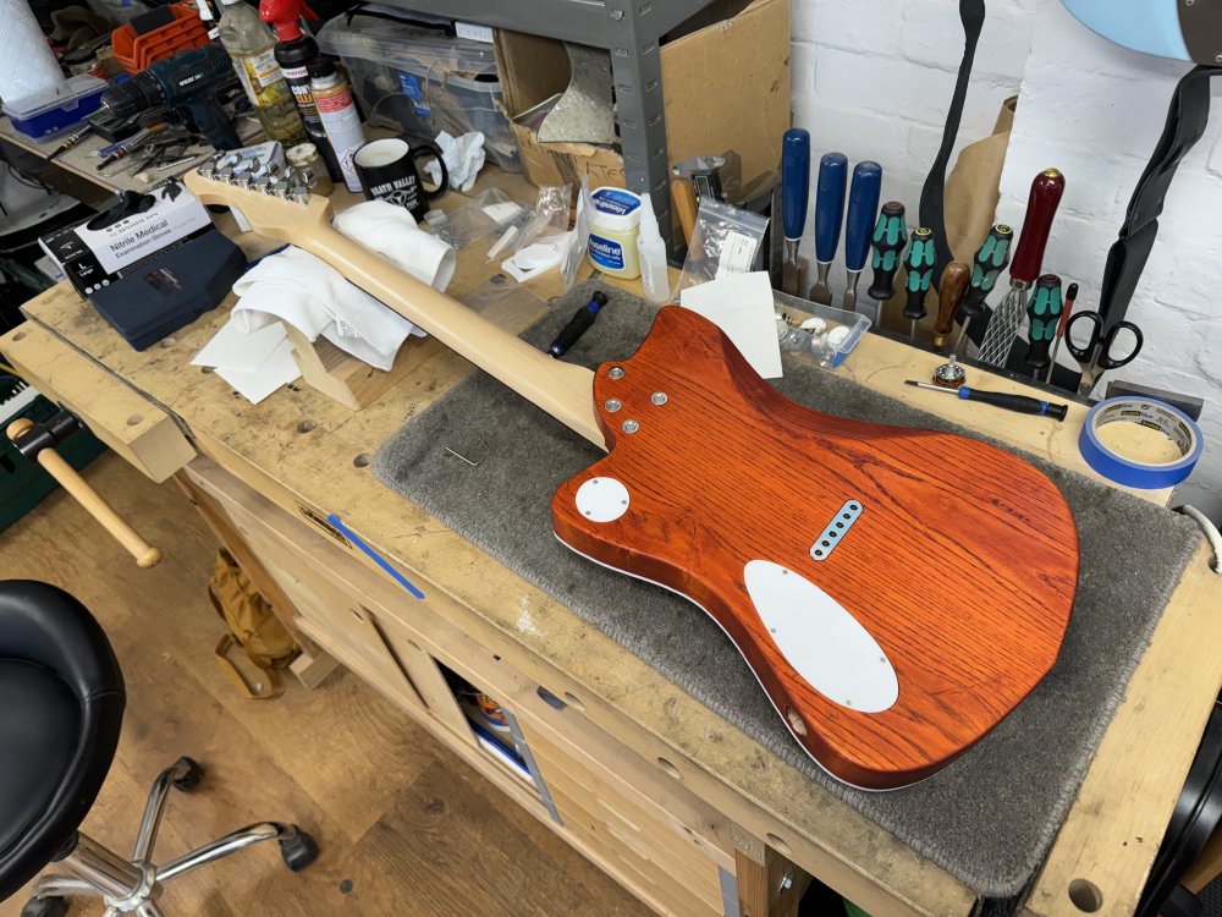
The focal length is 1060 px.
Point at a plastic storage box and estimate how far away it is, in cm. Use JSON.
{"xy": [423, 81], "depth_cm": 157.1}
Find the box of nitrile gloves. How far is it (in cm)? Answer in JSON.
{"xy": [126, 235], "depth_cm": 140.2}
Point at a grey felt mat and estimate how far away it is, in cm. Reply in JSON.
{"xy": [704, 660], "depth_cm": 99.4}
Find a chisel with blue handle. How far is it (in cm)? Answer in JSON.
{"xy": [794, 203], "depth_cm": 128.3}
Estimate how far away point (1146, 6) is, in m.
1.05
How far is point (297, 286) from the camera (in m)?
1.22
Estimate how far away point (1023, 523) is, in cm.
95.7
